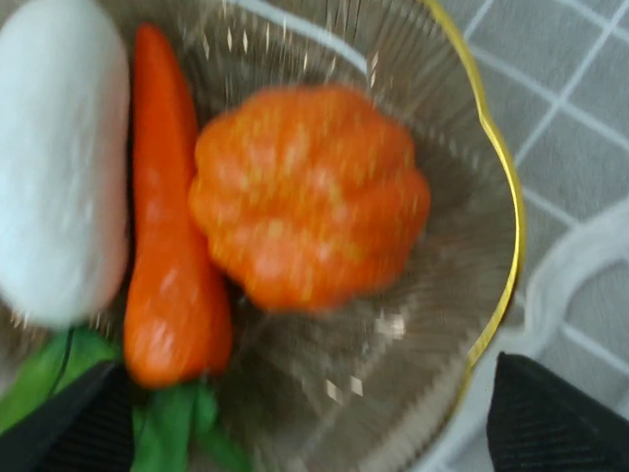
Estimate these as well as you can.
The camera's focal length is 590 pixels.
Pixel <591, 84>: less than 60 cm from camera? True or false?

true

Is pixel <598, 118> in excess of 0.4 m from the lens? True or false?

false

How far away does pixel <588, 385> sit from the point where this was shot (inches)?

9.5

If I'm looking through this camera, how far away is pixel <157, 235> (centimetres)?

20.2

